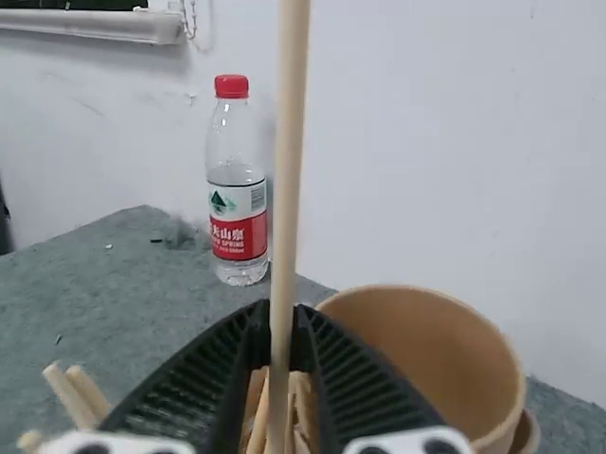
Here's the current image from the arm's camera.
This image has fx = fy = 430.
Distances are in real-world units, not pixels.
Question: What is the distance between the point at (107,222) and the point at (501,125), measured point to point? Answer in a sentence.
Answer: I'd say 20.4 inches.

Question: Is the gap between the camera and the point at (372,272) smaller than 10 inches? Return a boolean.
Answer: False

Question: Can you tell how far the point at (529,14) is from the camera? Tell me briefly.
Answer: About 11.8 inches.

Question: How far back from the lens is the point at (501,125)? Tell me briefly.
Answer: 12.8 inches from the camera.

